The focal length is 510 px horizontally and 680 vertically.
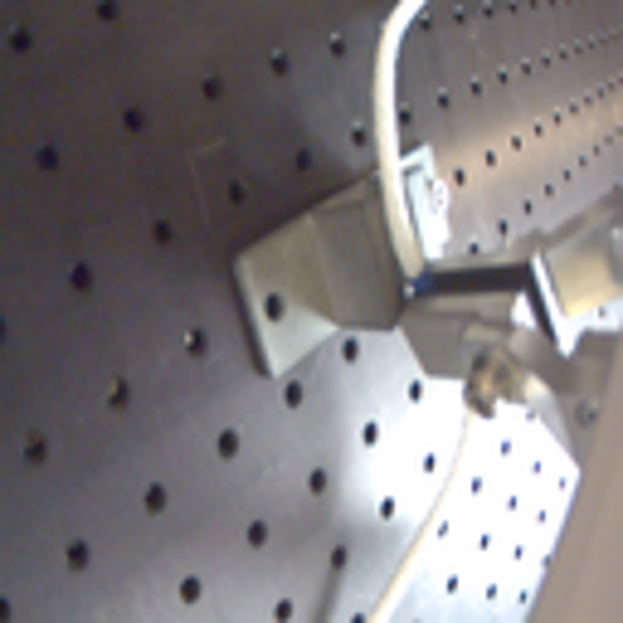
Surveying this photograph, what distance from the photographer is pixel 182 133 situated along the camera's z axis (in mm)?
134

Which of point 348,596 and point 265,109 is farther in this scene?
point 348,596

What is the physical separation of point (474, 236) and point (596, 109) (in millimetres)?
159

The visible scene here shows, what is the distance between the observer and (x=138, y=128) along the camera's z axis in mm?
135

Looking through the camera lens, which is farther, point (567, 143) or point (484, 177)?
point (567, 143)

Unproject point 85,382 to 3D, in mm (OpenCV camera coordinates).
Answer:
(-58, 13, 120)

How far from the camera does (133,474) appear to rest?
128 millimetres

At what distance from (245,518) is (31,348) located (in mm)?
73

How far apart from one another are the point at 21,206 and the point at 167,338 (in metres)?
0.047

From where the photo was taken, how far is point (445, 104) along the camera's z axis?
0.201 meters

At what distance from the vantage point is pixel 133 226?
0.127 m

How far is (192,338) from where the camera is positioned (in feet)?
0.472

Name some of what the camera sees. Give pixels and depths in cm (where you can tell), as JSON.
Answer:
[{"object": "metal bracket", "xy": [318, 270], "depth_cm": 15.8}, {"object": "cable", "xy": [386, 138]}]

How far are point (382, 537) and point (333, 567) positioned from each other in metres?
0.022

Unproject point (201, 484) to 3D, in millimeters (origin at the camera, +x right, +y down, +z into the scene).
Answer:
(-32, 36, 140)

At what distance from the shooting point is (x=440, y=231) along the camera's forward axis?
195 millimetres

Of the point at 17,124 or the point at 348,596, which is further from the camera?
the point at 348,596

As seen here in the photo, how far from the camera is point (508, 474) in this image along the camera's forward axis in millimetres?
233
